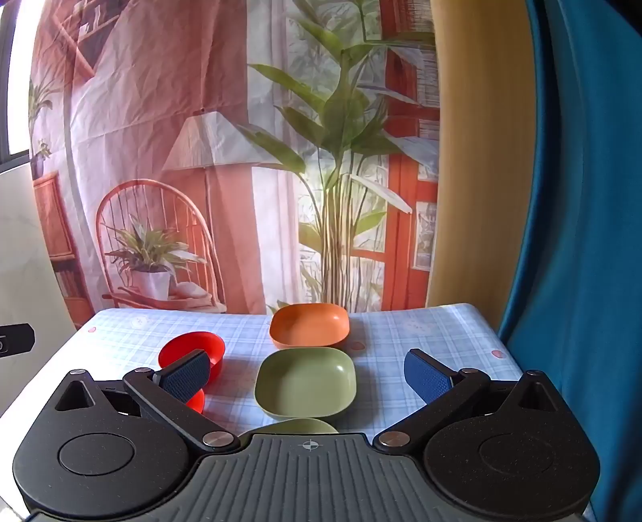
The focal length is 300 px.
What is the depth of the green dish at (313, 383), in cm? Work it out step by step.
Actual size ≈ 15.0 cm
Edges: (255, 385), (356, 381)
Apparent size = √((356 - 255)² + (385 - 381)²) = 101 px
Distance from the camera = focal length · actual size / apparent size = 300 · 15.0 / 101 = 44.6 cm
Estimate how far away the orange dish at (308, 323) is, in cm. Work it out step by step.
Actual size ≈ 15.2 cm
Edges: (270, 327), (349, 323)
Apparent size = √((349 - 270)² + (327 - 323)²) = 79 px
Distance from the camera = focal length · actual size / apparent size = 300 · 15.2 / 79 = 57.7 cm
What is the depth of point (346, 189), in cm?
59.6
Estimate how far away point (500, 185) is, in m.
0.57
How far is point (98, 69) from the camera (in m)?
0.51
